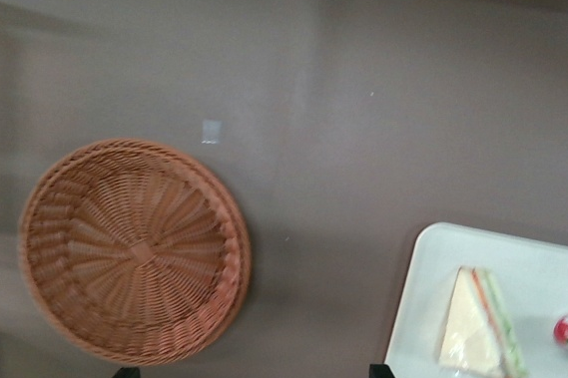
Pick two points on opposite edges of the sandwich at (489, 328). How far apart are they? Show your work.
Real size ≈ 12.9 cm
Edge pixels: (478, 375), (500, 289)
Size in pixels = √((500 − 478)² + (375 − 289)²) = 89 px
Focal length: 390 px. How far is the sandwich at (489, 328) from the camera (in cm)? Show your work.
Distance = focal length × real size ÷ size in pixels = 390 × 12.9 ÷ 89 = 56.5 cm
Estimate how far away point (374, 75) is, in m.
0.503
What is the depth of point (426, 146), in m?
0.516
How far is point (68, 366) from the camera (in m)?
0.573
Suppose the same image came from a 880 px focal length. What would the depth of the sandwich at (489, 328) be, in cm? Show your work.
Distance = focal length × real size ÷ size in pixels = 880 × 12.9 ÷ 89 = 127.6 cm
